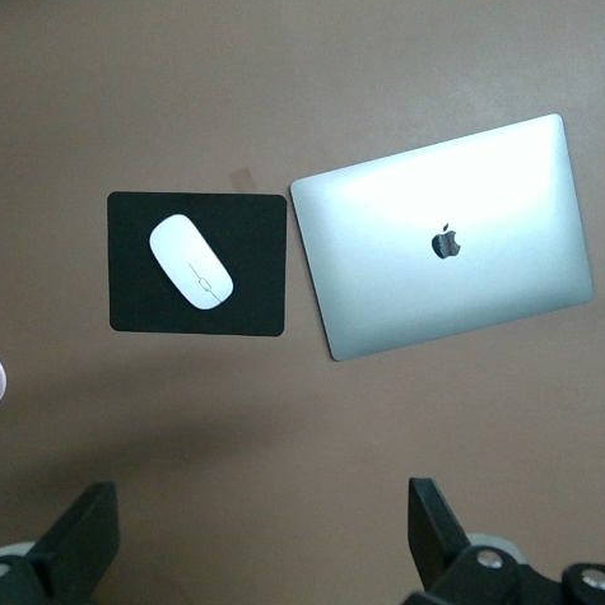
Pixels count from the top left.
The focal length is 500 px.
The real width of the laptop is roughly 210 mm.
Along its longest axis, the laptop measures 301 mm.
